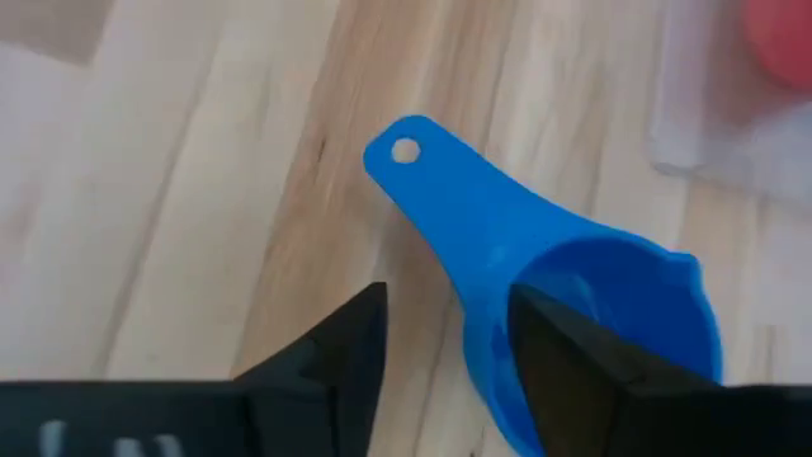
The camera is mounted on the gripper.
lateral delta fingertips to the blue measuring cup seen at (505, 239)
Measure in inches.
Right: 0.7 inches
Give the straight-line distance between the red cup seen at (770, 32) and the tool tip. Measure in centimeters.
20.4 centimeters
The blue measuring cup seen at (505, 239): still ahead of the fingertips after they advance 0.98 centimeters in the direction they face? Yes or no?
Yes
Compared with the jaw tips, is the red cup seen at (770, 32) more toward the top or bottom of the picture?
Top
